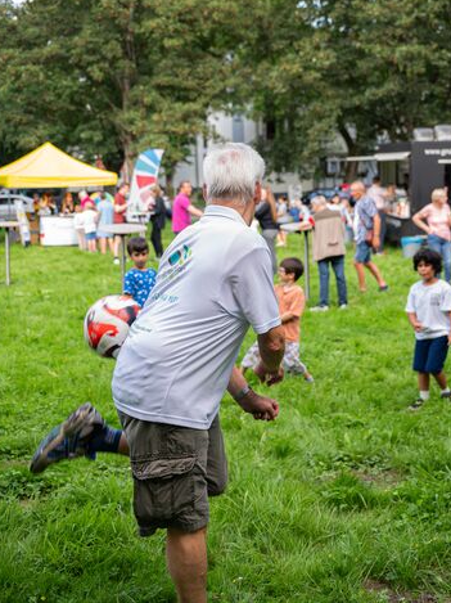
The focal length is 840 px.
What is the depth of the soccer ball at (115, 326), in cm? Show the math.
Opposite edges: (126, 295), (95, 353)
Real size ≈ 33.7 cm
Size in the image = √((126 - 95)² + (353 - 295)²) = 66 px
Depth = focal length × real size / size in the image = 840 × 33.7 / 66 = 428.9 cm
